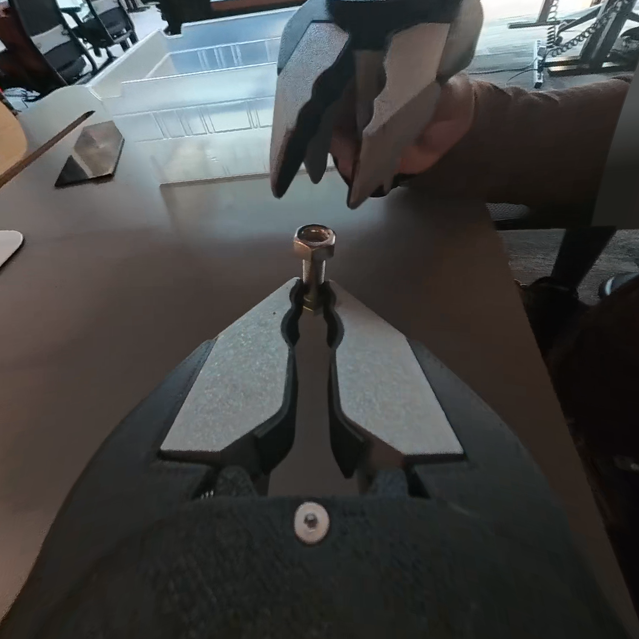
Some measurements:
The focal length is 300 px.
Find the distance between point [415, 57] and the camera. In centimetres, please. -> 13.0 cm
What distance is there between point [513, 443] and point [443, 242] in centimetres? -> 21.5 cm
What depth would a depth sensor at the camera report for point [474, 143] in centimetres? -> 24.8 cm
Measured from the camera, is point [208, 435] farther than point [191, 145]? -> no
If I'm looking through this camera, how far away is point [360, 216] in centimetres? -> 28.2 cm
